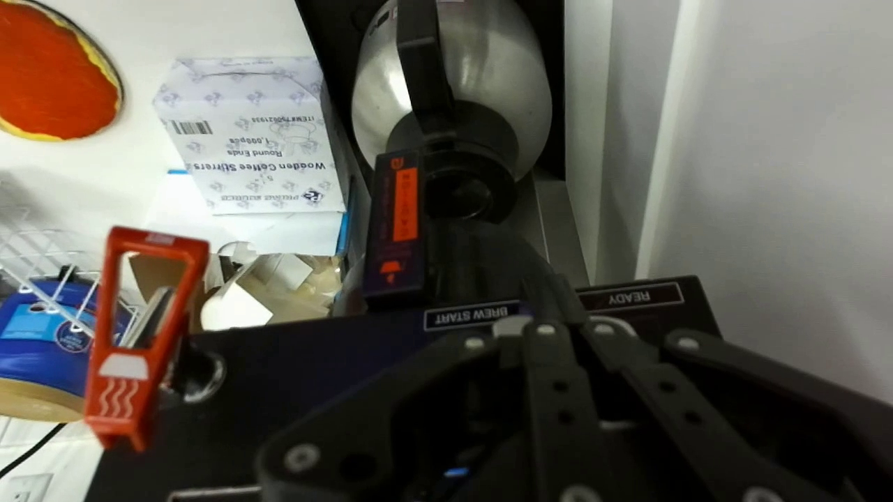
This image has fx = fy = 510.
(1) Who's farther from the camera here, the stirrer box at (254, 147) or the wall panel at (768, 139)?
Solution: the stirrer box
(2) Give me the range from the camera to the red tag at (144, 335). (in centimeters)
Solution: 15.1 cm
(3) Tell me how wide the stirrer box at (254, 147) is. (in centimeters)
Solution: 14.6 cm
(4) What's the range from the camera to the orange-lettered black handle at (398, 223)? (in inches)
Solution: 8.4 in
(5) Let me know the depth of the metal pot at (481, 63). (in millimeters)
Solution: 382 mm
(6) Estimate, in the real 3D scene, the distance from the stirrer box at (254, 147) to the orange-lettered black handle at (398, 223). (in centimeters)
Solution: 32.7 cm
